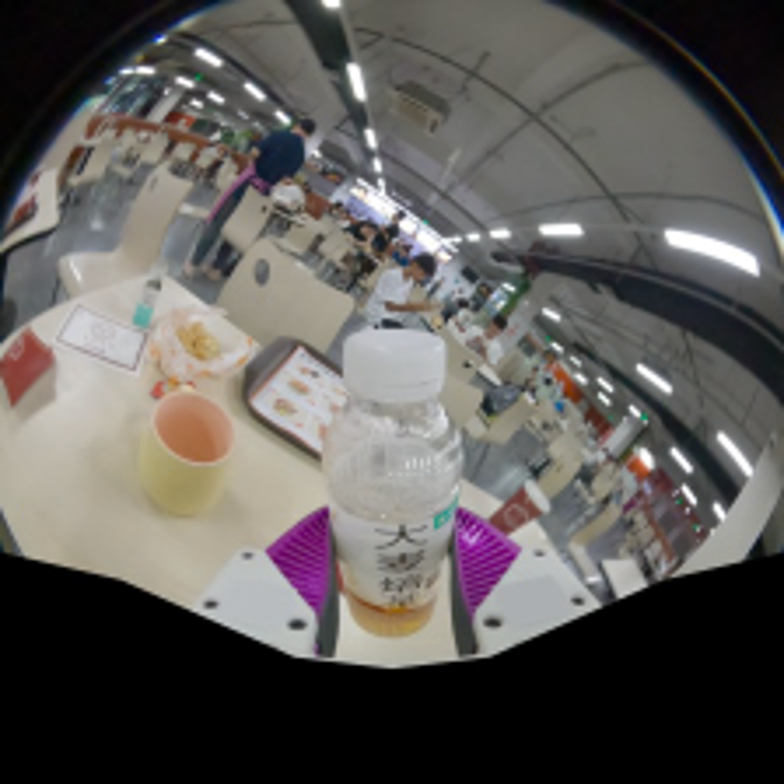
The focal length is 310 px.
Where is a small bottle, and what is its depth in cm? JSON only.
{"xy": [393, 460], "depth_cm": 9.6}
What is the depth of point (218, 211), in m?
1.867
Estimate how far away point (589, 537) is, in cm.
178.0
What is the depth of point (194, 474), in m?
0.202
